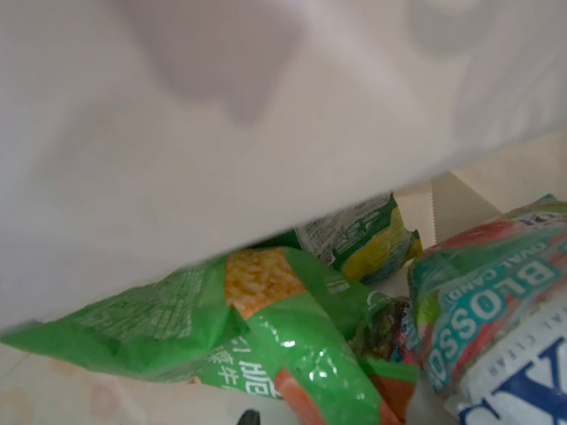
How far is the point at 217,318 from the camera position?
8.4cm

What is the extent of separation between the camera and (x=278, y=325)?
0.246ft

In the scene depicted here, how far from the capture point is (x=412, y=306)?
0.320ft

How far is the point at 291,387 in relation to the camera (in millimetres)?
75

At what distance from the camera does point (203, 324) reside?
0.281 feet

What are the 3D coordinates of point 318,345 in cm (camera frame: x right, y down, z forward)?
(0.8, 2.8, 7.3)

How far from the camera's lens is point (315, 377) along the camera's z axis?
0.072 meters

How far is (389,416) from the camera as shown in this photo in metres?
0.072

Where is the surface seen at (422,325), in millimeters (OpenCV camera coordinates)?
(38, 29, 84)

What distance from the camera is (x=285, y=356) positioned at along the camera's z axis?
0.074 m

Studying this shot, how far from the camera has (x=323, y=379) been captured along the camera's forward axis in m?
0.072

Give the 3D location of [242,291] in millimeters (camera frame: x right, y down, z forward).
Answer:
(-10, 19, 82)
